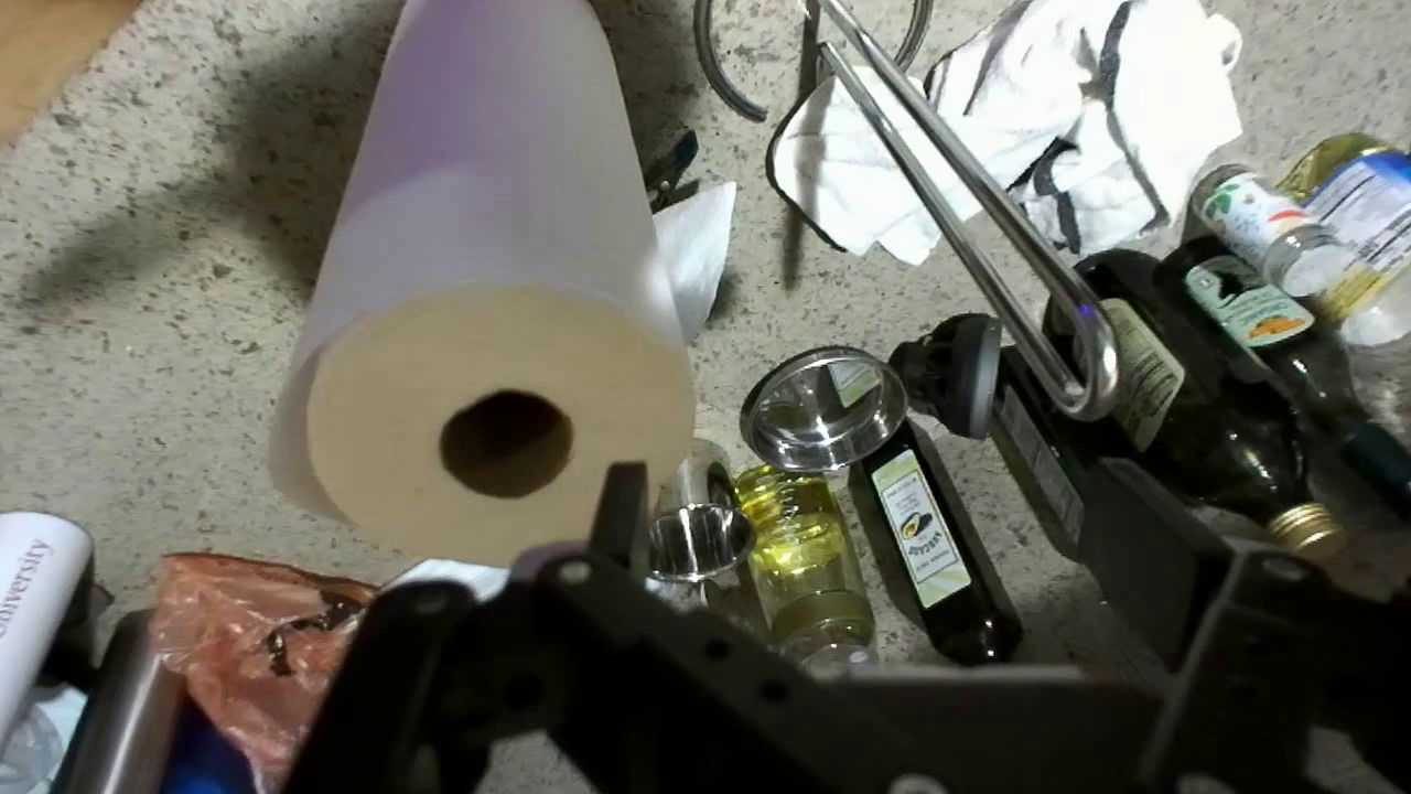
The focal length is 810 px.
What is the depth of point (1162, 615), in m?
0.133
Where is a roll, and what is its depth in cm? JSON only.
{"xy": [492, 367], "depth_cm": 23.2}
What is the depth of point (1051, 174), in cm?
50.9
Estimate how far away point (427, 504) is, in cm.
26.3
